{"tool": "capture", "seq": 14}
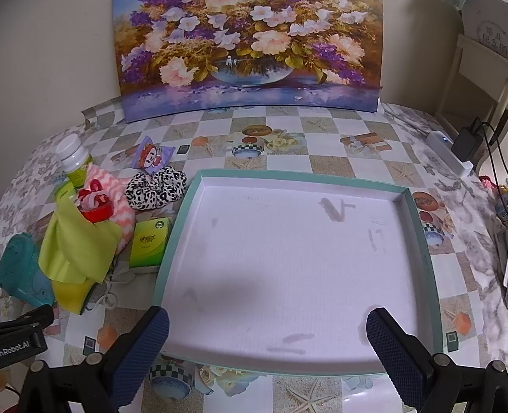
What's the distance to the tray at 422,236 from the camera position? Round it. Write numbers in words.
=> Twenty-three centimetres.
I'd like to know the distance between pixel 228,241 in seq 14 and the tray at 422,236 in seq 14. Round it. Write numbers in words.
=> Twenty-three centimetres.
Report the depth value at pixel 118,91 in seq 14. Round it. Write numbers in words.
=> Fifty-four centimetres.
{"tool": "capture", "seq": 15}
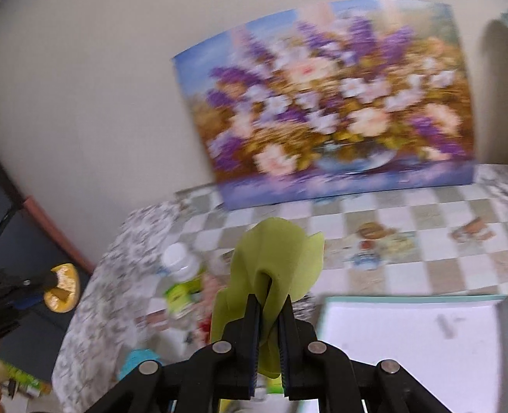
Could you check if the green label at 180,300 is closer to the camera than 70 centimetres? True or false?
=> True.
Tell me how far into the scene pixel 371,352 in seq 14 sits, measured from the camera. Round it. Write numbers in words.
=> Eighteen centimetres.
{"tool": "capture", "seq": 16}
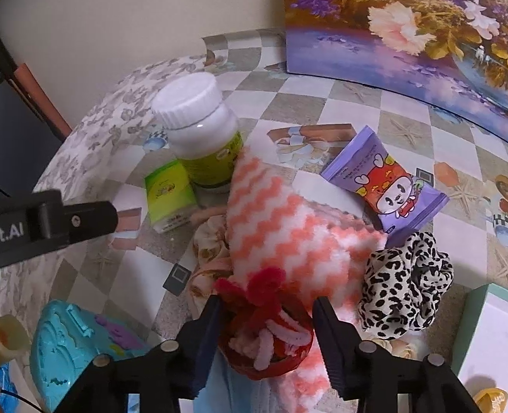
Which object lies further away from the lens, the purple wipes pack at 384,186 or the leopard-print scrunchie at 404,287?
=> The purple wipes pack.
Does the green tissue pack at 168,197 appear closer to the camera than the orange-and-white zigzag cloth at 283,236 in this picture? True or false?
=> False.
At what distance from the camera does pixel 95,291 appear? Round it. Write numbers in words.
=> Twenty centimetres.
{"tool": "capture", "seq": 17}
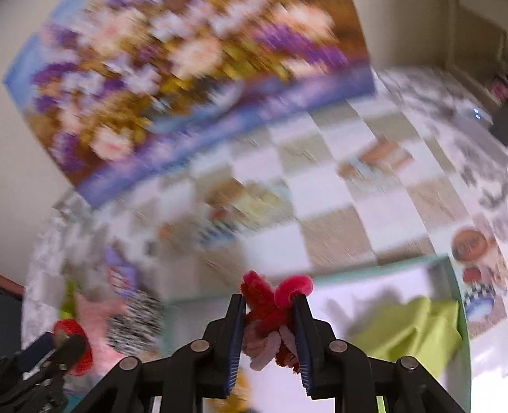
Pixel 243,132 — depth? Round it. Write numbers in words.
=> Thirty-six centimetres.
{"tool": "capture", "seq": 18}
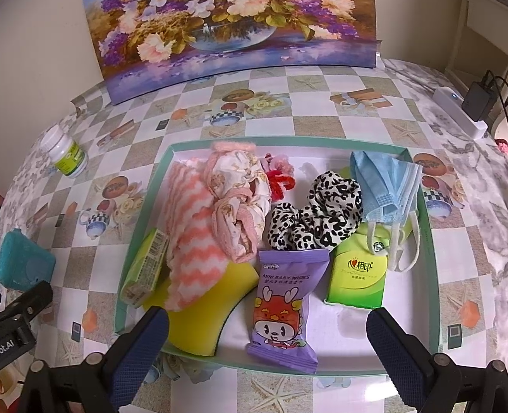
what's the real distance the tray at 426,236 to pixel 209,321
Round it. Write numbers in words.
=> Twenty-one centimetres.
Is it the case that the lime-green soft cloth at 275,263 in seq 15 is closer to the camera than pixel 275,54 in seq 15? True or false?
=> True.
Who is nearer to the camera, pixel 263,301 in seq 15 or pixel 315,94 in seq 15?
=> Pixel 263,301 in seq 15.
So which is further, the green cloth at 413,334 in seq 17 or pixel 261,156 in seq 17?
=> Pixel 261,156 in seq 17.
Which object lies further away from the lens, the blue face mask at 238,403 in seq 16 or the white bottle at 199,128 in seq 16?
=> The white bottle.
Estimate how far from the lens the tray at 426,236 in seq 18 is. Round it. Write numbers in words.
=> Eighteen centimetres.
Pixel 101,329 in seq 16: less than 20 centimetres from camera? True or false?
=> True.
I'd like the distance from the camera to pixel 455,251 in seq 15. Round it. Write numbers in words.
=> Twenty-eight centimetres.
